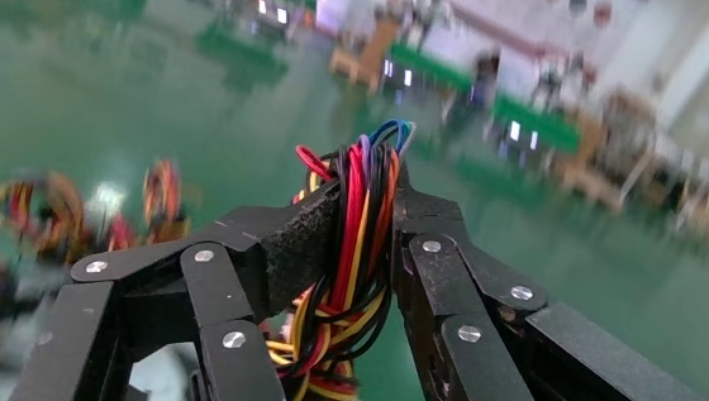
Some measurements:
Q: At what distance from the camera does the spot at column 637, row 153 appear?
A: 19.3 ft
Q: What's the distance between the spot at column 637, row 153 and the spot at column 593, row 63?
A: 3.9 ft
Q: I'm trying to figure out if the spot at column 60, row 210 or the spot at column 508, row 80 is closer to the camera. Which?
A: the spot at column 60, row 210
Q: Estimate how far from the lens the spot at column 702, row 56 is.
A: 19.6 ft
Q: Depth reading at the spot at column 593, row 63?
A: 20.7 ft
